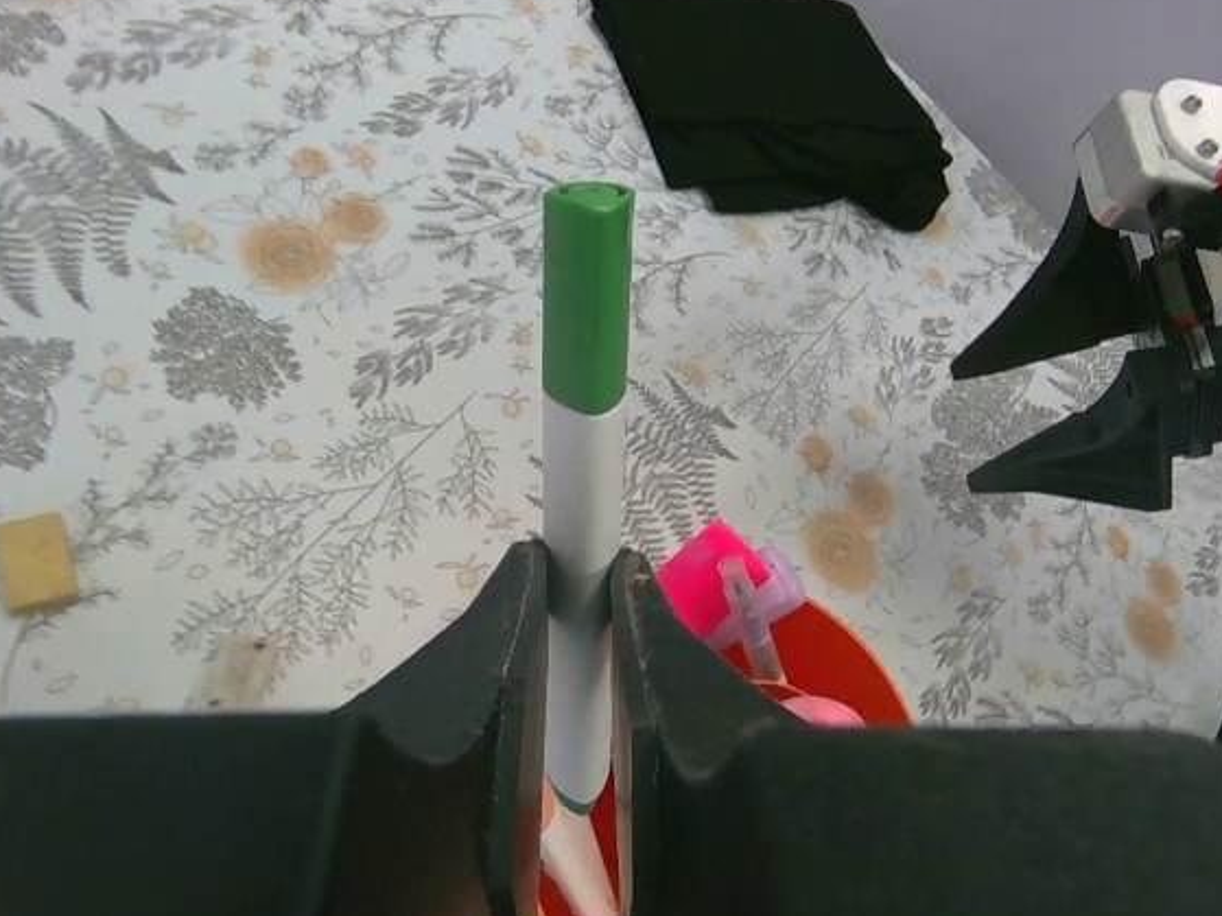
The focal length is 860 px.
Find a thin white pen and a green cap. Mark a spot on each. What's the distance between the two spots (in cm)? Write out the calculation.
Thin white pen: pixel (582, 479), depth ≈ 13.4 cm
Green cap: pixel (586, 291), depth ≈ 11.9 cm
Offset across the image ≈ 2.6 cm
Depth offset = 13.4 - 11.9 = 1.5 cm
Distance = √(offset across the image² + depth offset²) = √(2.6² + 1.5²) = 3.0 cm
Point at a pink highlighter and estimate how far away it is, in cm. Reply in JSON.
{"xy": [718, 584], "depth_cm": 27.4}
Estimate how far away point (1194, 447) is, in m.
0.344
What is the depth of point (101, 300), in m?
0.361
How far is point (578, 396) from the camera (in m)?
0.126
